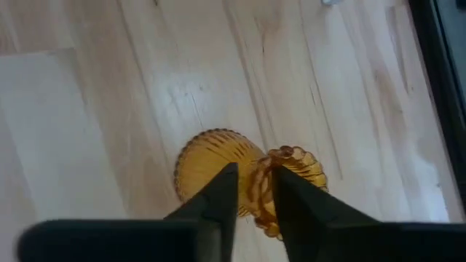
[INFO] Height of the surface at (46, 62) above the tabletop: 0.000 m
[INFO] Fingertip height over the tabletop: 0.072 m
